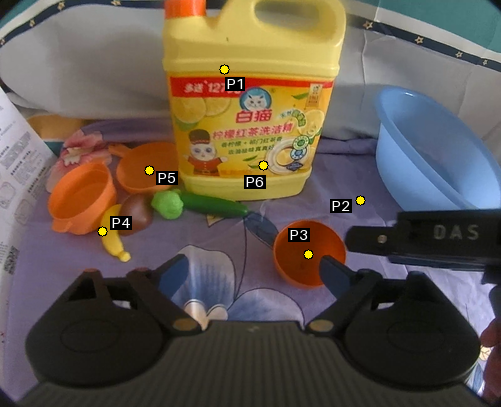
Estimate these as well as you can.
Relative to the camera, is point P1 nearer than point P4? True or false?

True.

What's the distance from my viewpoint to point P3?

0.214 metres or so.

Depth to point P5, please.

Roughly 0.272 metres from the viewpoint.

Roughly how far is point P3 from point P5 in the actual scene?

The distance is about 0.212 metres.

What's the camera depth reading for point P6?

The camera is 0.228 metres from point P6.

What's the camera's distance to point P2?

Approximately 0.282 metres.

